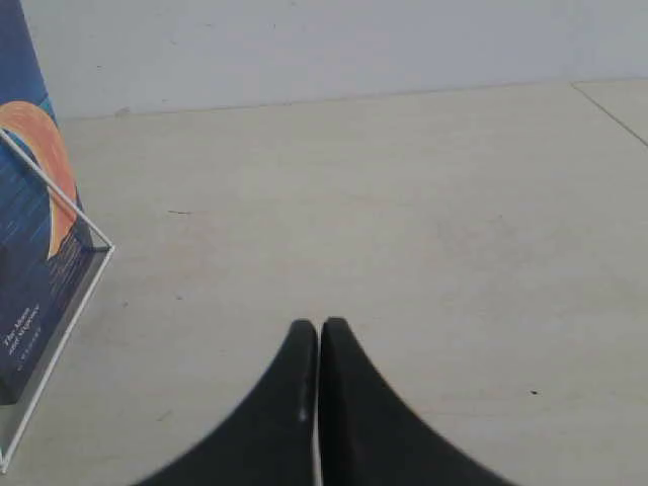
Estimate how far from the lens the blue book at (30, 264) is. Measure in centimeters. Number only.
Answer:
32.7
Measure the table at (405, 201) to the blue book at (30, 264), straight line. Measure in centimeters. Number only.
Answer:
30.6
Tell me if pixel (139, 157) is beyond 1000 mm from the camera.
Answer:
nope
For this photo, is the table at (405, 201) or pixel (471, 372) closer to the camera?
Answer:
pixel (471, 372)
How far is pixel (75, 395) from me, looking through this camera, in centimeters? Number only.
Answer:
31.6
